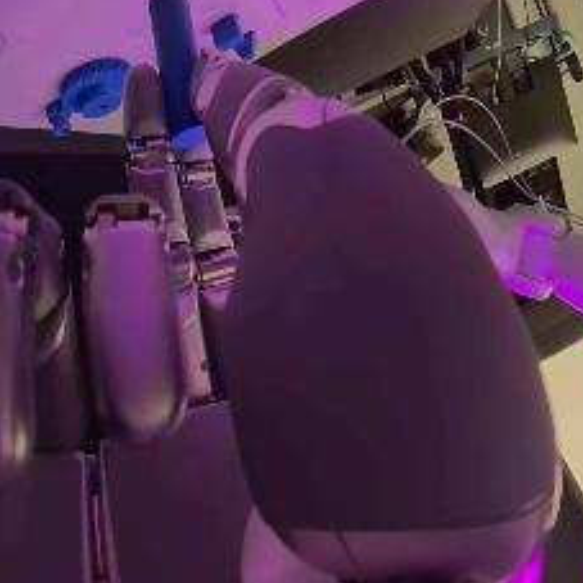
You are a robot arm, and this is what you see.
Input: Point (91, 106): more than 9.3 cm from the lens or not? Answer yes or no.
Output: yes
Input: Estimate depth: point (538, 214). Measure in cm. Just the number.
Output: 43.6
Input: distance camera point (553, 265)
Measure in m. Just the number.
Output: 0.420
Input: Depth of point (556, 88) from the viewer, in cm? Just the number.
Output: 108.8
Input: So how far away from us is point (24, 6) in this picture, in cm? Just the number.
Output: 12.0
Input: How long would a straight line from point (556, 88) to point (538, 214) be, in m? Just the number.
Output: 1.138
